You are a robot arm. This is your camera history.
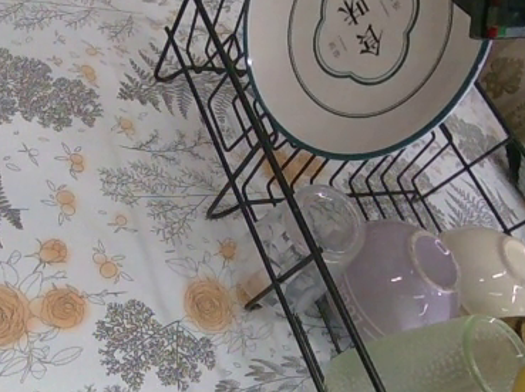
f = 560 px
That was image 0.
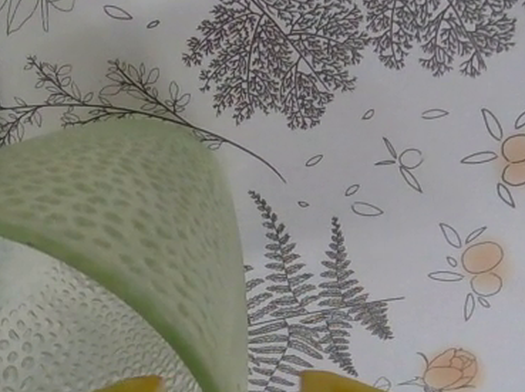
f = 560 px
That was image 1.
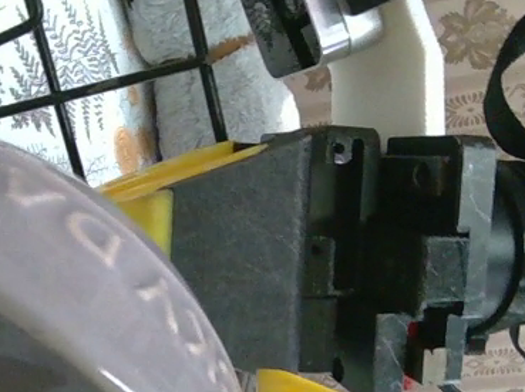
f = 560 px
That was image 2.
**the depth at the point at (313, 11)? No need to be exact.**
6 inches

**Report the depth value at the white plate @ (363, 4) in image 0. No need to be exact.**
16 inches

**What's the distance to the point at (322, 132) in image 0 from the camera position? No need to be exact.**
17 inches

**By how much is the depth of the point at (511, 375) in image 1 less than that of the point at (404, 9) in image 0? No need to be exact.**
7 inches

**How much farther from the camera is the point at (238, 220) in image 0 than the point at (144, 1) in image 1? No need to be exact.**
12 inches

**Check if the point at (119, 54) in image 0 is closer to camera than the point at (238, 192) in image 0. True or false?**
false

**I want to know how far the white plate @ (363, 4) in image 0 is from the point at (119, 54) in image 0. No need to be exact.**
9 inches

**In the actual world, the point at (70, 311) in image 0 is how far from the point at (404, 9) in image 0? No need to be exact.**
12 inches

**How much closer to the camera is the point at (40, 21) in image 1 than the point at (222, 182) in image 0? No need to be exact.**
12 inches

